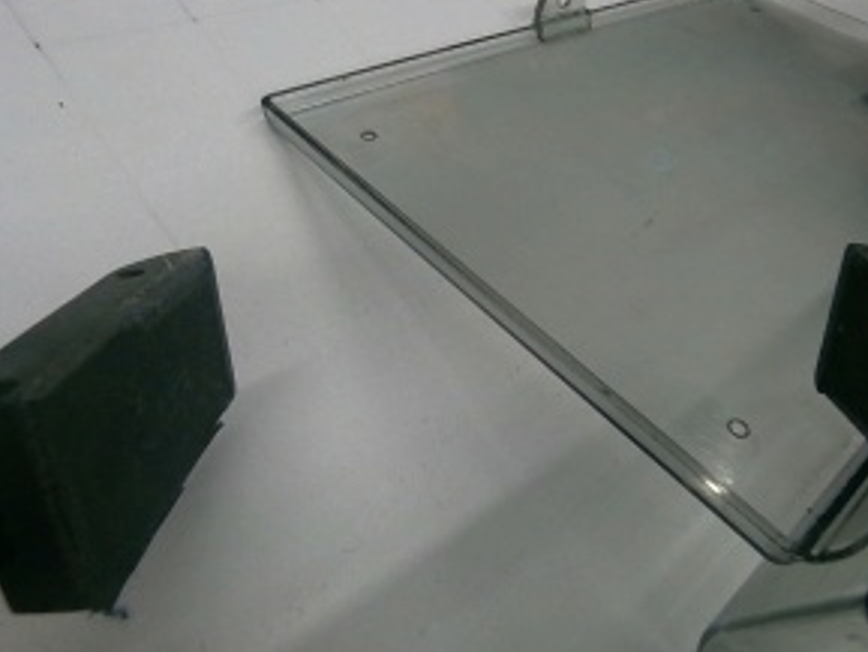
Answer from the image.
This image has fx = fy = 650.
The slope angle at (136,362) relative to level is 66°.
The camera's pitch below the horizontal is 58°.
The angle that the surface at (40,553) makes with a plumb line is 39°.
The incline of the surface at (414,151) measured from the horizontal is 0°.
